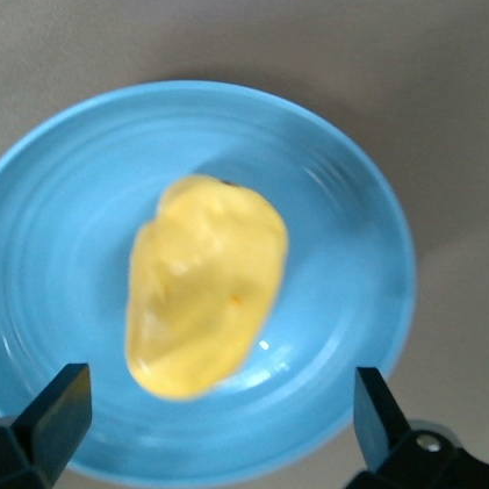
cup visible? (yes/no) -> No
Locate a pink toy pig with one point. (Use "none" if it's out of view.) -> none
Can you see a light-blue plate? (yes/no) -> Yes
